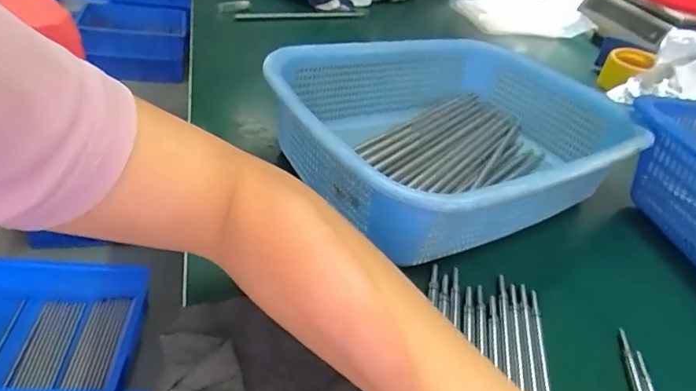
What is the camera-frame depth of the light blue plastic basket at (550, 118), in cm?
47.8
